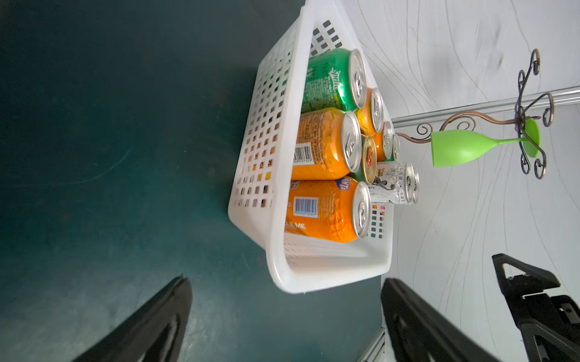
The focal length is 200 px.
Prompt: To get the orange can at <327, 151> to the green can at <335, 87>, which way does it have to go in the frame: down or up?
Response: Up

Prompt: If we want the gripper closer to the orange can at <327, 151>, do we nudge it right or left?
Response: Right

Prompt: is the green can at <335, 87> to the right of the robot's gripper? Reply YES or NO.
Response: YES

Prompt: Does the white perforated basket at <297, 272> need to move down or up in the image so that it reaches the green can at <335, 87>?
Response: Up

